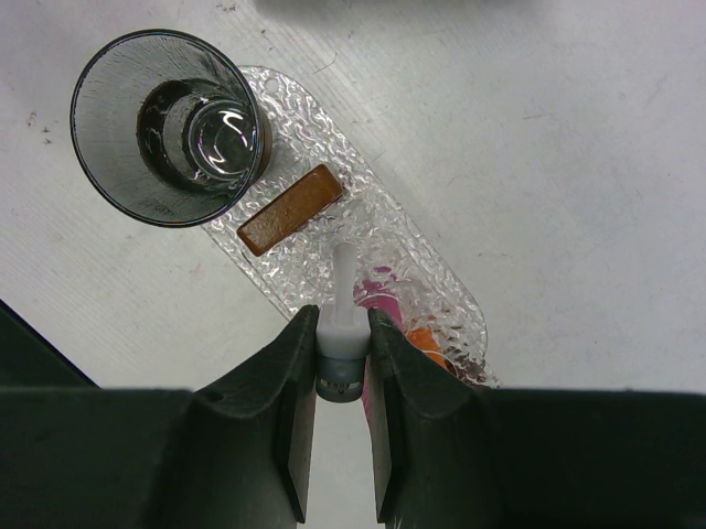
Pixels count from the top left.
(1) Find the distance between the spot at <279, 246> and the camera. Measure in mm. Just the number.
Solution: 310
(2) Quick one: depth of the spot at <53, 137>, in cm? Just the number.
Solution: 29
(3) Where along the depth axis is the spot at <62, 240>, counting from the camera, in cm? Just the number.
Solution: 31
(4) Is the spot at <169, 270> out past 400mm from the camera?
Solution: No.
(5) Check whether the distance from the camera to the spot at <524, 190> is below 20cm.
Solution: No.
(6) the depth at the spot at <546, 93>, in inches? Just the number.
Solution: 12
